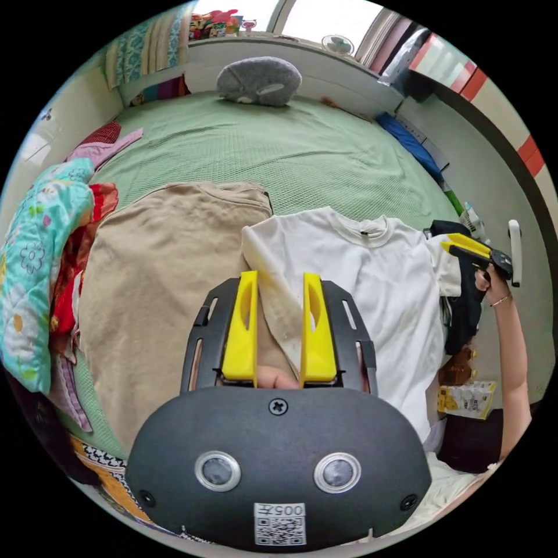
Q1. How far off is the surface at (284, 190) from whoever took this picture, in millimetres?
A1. 398

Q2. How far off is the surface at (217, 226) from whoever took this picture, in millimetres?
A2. 229

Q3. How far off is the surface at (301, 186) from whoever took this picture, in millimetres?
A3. 415

